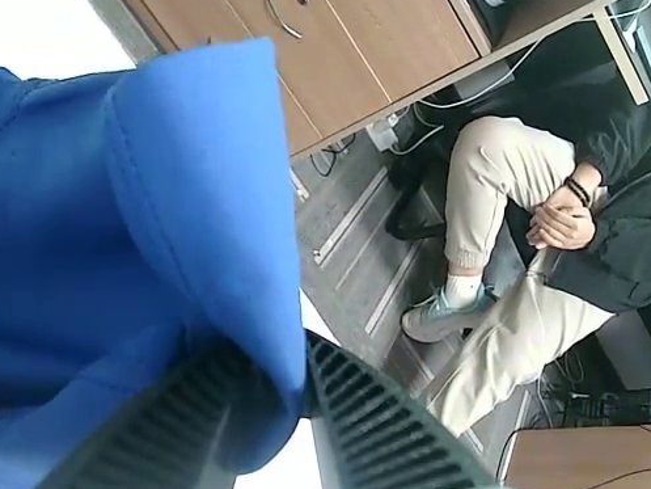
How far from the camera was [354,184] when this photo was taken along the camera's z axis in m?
1.62

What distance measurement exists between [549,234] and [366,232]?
476 millimetres

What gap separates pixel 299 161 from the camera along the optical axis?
1484 mm

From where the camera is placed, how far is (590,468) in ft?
5.09

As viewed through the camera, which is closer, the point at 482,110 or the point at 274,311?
the point at 274,311

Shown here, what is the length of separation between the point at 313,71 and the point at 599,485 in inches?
48.28

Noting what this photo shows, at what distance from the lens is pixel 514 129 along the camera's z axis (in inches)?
53.02

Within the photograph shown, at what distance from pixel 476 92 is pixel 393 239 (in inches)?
17.68

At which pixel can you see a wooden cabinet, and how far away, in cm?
(280,17), 113.9 cm

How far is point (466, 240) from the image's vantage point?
4.592 ft

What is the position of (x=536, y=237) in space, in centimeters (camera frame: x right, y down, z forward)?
(47.5, -1.5, 133.9)

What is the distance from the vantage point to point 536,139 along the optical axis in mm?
1350

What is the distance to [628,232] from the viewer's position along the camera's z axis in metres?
1.29

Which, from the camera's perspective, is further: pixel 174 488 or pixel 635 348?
pixel 635 348

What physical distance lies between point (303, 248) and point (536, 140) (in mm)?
586

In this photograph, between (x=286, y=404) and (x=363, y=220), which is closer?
(x=286, y=404)

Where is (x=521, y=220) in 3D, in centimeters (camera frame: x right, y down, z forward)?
(48.1, -5.8, 145.4)

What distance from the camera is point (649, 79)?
1.27 meters
